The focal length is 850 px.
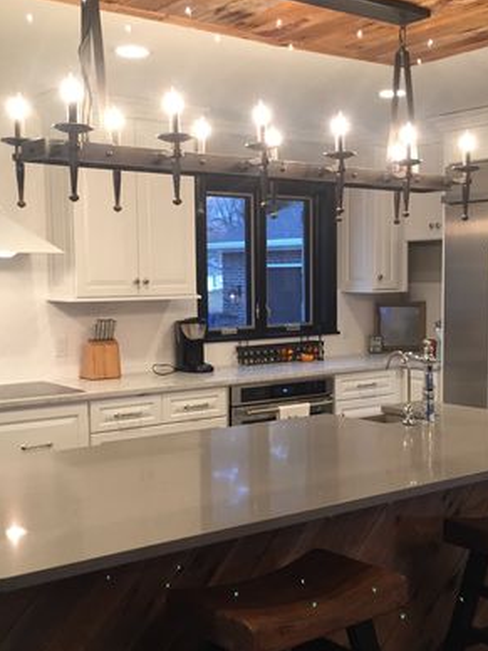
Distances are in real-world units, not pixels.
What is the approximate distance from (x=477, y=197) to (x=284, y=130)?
1188 millimetres

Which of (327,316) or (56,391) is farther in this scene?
(327,316)

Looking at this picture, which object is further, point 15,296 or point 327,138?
point 327,138

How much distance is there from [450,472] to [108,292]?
253 cm

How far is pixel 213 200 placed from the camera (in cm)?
527

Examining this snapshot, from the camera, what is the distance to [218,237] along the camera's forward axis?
532cm

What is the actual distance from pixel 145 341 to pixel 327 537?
2596mm

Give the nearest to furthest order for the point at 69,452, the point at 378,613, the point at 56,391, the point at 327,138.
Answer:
the point at 378,613 < the point at 69,452 < the point at 56,391 < the point at 327,138

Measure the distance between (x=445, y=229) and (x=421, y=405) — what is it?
184 centimetres

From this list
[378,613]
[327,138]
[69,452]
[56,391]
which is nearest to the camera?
[378,613]

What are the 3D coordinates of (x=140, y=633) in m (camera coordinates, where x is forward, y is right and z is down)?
(2.13, -0.26, 0.77)

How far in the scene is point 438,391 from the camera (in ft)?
16.7

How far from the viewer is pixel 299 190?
18.8 feet

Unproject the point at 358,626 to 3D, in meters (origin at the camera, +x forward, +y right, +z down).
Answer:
(2.04, 0.28, 0.73)

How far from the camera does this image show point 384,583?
6.70 ft

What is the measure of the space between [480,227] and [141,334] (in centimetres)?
199

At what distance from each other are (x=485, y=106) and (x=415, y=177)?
79.6 inches

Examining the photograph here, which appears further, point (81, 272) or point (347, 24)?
point (81, 272)

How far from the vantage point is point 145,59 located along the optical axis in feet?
11.5

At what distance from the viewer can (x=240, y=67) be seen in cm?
364

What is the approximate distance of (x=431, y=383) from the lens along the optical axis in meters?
3.05

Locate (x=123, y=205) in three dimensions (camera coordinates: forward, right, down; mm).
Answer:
(4447, -618, -615)

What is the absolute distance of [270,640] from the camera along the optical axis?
179 centimetres
